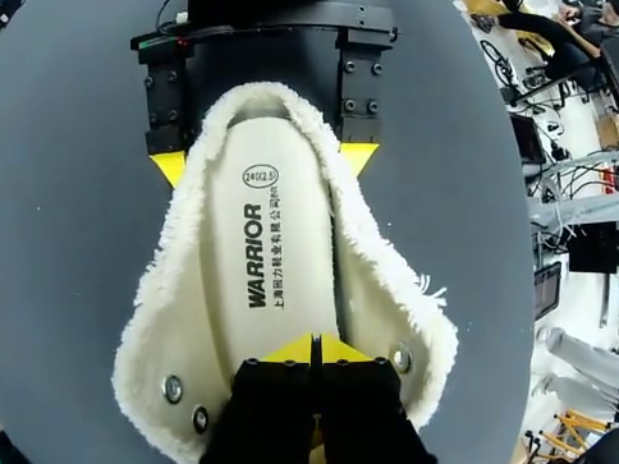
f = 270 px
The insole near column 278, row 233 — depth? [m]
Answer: 0.126 m
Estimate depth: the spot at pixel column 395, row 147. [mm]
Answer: 171 mm
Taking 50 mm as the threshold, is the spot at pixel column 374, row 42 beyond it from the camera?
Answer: yes
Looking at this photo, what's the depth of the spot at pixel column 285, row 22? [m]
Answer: 0.092 m
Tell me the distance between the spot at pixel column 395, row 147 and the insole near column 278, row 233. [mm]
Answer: 103 mm
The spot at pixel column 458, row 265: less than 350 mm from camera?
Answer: yes
